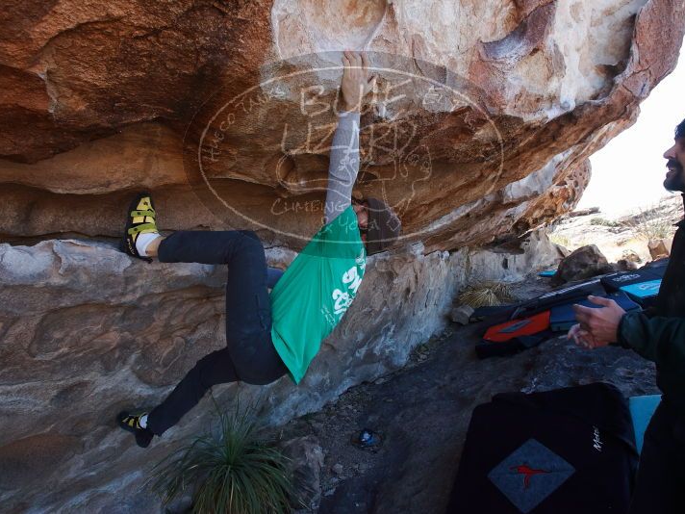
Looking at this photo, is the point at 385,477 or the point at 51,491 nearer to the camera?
the point at 51,491

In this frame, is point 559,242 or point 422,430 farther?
point 559,242

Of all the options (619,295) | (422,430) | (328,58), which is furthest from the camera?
(619,295)

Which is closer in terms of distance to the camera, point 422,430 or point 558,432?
point 558,432

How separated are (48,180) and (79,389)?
111cm

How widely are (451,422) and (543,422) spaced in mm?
1022

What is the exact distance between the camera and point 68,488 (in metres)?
2.73

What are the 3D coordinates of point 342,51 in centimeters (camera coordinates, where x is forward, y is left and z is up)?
(221, 0, 97)

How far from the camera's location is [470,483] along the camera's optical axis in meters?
2.72

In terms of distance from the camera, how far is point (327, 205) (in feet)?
7.30

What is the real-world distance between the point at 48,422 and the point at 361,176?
2392mm

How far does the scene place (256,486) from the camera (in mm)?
3120

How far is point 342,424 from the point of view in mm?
4091

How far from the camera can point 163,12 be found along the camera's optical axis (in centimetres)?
163

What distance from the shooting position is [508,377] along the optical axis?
415cm

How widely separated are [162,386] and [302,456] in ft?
3.87

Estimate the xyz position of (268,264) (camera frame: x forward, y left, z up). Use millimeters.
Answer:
(3128, 488, -48)

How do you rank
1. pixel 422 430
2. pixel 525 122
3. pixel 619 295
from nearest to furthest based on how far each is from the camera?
pixel 525 122 → pixel 422 430 → pixel 619 295

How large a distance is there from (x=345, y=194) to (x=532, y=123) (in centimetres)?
179

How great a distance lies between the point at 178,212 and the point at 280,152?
0.75 meters

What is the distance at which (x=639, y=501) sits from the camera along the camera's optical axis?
6.15 ft

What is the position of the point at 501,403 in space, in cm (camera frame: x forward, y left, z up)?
(310, -106, -98)

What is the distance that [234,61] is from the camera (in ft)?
6.29
